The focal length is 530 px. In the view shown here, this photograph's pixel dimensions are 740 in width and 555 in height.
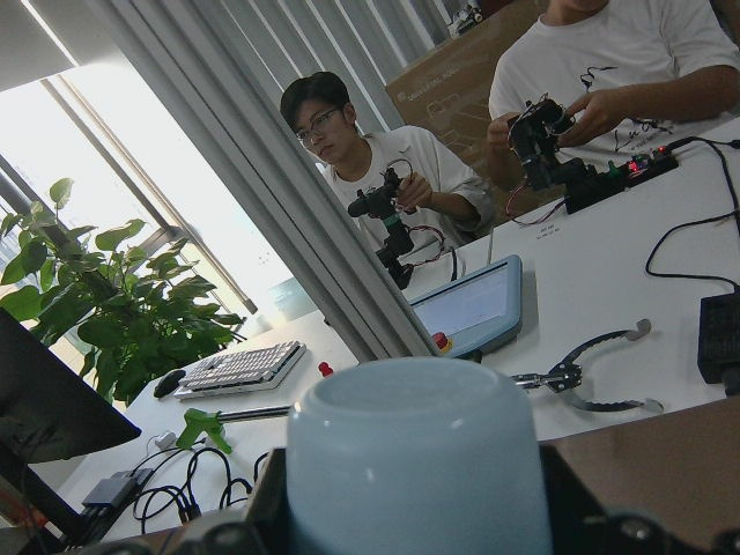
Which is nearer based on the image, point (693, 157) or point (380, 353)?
point (380, 353)

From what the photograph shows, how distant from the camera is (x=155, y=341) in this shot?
8.877ft

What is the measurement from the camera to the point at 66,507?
1.041m

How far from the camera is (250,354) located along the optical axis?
127.4cm

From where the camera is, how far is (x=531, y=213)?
108.9 cm

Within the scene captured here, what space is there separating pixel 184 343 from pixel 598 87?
224.2 cm

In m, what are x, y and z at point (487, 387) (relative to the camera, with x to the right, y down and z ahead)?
(0.026, 0.026, 0.124)

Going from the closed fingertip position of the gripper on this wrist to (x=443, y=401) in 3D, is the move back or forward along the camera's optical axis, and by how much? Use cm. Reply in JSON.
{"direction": "back", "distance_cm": 4.2}

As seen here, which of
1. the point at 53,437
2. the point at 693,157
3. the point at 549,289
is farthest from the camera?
the point at 53,437

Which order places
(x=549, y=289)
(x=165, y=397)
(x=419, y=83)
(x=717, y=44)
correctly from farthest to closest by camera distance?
(x=419, y=83) > (x=165, y=397) > (x=717, y=44) > (x=549, y=289)

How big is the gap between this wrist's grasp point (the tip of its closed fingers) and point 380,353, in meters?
0.294

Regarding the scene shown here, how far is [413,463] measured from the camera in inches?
4.08

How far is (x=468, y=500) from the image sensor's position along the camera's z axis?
0.346 feet

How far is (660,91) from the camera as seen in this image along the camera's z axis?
3.639ft

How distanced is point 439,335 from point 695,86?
2.663 ft

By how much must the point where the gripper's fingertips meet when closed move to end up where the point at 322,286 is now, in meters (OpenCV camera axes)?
(-0.055, -0.050, 0.276)

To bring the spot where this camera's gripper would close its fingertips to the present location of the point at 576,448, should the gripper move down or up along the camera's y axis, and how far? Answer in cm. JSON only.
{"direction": "down", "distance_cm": 9.7}

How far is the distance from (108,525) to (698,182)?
1.209 meters

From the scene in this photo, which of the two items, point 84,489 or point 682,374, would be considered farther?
point 84,489

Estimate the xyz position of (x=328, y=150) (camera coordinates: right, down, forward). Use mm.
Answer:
(-127, -329, 1425)

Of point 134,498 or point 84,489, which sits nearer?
point 134,498

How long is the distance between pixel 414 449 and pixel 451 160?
1441mm

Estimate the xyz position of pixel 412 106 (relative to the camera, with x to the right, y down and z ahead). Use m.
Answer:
(0.178, -0.833, 2.664)

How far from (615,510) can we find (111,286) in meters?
2.818

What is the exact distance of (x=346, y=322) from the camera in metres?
0.449

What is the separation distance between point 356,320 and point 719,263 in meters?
0.509

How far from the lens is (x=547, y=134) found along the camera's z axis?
3.478 ft
